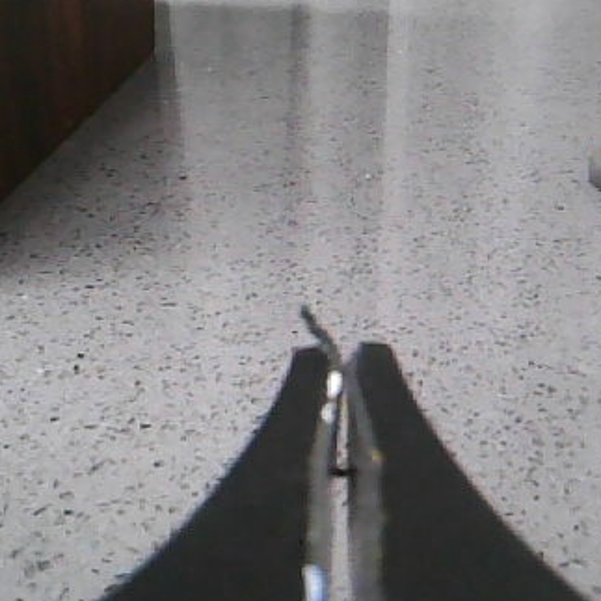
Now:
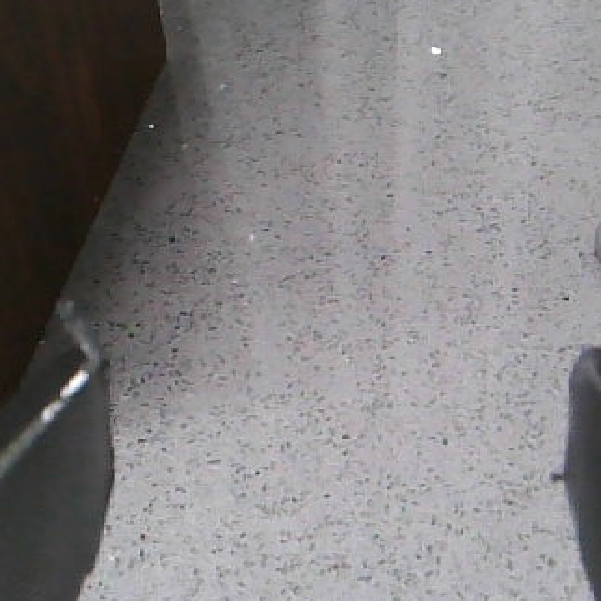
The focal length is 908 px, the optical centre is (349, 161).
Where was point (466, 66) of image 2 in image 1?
[454, 67]
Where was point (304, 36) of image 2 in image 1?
[294, 45]
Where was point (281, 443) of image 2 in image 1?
[247, 293]
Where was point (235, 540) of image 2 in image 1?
[186, 361]
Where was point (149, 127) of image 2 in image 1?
[132, 89]
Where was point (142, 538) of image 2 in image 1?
[79, 356]
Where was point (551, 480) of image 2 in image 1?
[549, 329]
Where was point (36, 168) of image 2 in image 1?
[13, 22]
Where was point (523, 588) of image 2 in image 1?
[519, 408]
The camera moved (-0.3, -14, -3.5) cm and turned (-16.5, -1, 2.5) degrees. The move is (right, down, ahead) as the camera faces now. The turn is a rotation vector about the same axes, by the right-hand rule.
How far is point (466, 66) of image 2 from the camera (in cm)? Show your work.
Same point in image 1: (454, 67)
Lens distortion: small
With the camera's turn undone = (454, 67) rotated by (16.5, 1, -2.5) degrees = (468, -219)
Shift in y = -219 - 66 = -285 px
Pixels from centre = -219 - 161 = -380 px
Depth = (focal length * move down - pixels from centre * move ahead) / shift = (908 * (-14) - (-380) * (-3.5)) / (-285) = (-12712 - 1330) / (-285) = -14042 / (-285) = 49.3 cm
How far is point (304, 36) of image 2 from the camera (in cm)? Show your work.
Same point in image 1: (294, 45)
Lens distortion: small
With the camera's turn undone = (294, 45) rotated by (16.5, 1, -2.5) degrees = (295, -236)
Shift in y = -236 - 36 = -272 px
Pixels from centre = -236 - 161 = -397 px
Depth = (focal length * move down - pixels from centre * move ahead) / shift = (908 * (-14) - (-397) * (-3.5)) / (-272) = (-12712 - 1389.5) / (-272) = -14101.5 / (-272) = 51.8 cm
